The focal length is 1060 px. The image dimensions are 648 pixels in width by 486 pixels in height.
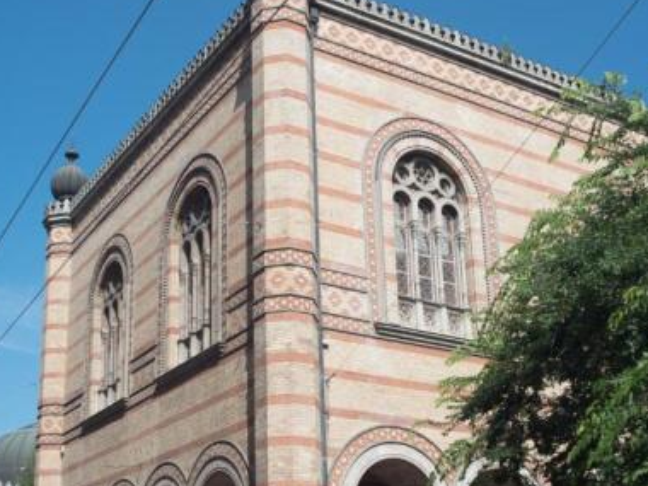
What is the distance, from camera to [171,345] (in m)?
18.4

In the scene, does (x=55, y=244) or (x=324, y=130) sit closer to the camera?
(x=324, y=130)

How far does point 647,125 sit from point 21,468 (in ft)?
125

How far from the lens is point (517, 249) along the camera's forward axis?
10610mm

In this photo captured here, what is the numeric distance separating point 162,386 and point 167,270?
2.16 metres

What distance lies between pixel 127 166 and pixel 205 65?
410cm

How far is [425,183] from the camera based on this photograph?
1774 centimetres

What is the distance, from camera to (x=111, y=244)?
2176 cm

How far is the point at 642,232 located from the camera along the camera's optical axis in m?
9.02

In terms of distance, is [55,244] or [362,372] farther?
[55,244]

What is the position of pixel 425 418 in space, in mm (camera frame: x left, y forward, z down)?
(-1506, 15654, 2607)

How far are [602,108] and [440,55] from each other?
8.35 metres

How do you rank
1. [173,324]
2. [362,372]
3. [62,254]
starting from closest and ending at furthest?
[362,372] < [173,324] < [62,254]

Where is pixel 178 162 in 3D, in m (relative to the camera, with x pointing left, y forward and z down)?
(2.65, 19.32, -1.46)

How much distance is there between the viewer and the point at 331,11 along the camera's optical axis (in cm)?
1723

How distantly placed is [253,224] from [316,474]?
3930 mm

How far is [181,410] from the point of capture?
17.2 m

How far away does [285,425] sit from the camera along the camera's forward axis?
14.1 m

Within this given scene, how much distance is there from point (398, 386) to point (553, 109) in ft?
21.0

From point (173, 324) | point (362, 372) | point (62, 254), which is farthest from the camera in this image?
point (62, 254)

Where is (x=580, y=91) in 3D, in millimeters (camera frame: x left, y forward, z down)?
(-2531, 10447, -1496)

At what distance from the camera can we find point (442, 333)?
16.6 meters

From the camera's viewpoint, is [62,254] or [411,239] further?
[62,254]
